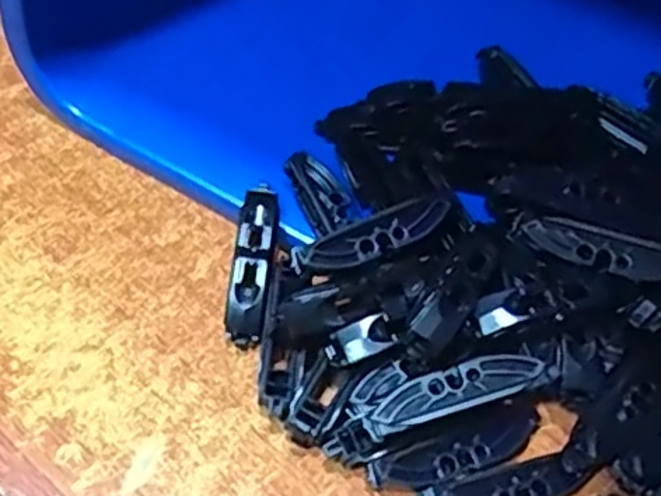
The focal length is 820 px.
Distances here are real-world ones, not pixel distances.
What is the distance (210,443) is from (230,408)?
0.061ft

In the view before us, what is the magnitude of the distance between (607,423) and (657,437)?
2.1cm

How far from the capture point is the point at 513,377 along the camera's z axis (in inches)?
13.39

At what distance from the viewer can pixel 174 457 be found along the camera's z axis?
341mm

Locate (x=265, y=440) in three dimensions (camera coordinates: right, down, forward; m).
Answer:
(-0.028, 0.084, 0.353)

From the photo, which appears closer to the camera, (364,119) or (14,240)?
(14,240)

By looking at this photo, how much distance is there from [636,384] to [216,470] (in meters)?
0.182

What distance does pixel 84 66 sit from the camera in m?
0.418

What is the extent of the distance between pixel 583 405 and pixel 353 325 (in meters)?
0.104

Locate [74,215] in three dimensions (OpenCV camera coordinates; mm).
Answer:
(-129, -17, 403)

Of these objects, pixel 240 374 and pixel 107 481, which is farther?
pixel 240 374

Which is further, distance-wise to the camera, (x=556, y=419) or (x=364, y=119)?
(x=364, y=119)

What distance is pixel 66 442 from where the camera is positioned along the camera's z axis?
0.336m

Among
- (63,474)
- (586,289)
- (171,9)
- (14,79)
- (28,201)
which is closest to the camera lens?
(63,474)

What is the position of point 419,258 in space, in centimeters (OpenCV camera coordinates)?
(4.0, 0.5, 37.8)

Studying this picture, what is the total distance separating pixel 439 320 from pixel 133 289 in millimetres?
145

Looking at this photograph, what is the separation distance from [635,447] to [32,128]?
33.1cm

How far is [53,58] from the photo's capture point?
408mm

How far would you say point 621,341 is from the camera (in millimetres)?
370

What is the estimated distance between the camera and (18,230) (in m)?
0.391

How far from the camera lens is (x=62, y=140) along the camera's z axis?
0.429m

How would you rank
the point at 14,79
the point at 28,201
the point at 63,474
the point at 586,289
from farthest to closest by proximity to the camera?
the point at 14,79, the point at 28,201, the point at 586,289, the point at 63,474

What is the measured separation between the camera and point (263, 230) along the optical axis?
0.381 metres
